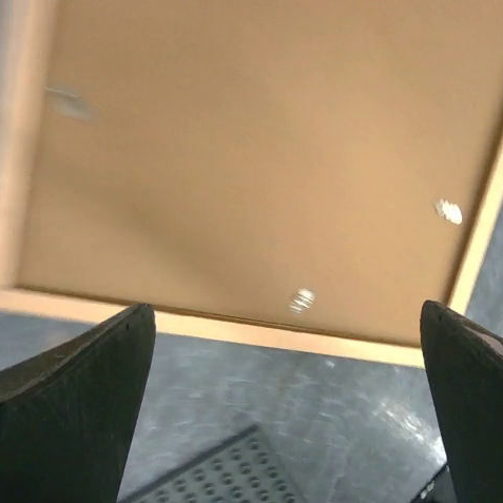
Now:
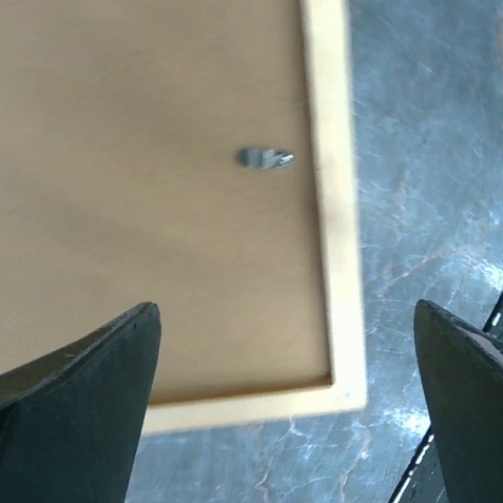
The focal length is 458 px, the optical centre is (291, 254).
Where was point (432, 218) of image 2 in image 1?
out of view
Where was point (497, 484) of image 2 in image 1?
on the gripper
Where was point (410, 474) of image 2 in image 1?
out of view
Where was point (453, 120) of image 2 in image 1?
out of view
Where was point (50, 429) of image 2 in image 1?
on the gripper
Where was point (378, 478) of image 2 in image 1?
out of view
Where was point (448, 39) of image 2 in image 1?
out of view
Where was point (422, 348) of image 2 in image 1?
on the gripper
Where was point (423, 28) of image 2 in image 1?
out of view
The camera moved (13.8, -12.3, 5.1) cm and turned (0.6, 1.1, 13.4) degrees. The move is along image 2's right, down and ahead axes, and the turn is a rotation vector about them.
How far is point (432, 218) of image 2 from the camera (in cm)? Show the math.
In image 1: out of view, so can't triangulate
Estimated depth: about 33.0 cm
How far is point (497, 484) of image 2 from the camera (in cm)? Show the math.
In image 1: it moves with the camera, so can't triangulate
Estimated depth: about 8.9 cm
